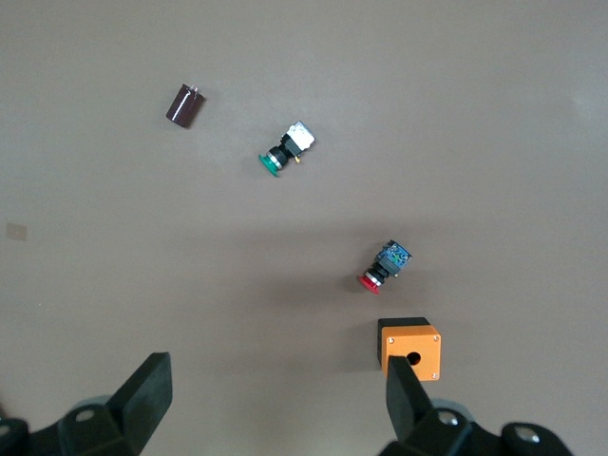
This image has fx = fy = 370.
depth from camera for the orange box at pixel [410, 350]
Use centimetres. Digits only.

51.8

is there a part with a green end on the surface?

yes, there is

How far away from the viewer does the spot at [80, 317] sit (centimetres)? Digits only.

57.1

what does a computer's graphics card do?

it handles the work of drawing images and video so they can be shown on a screen.

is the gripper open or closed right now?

it's open

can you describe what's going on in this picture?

a few small parts are spread out on a plain grey-beige surface, seen from above. there's a dark cylinder, two push-button style switches with green and red ends, and an orange and black box with a hole in it. two black gripper fingers reach in from the bottom of the view.

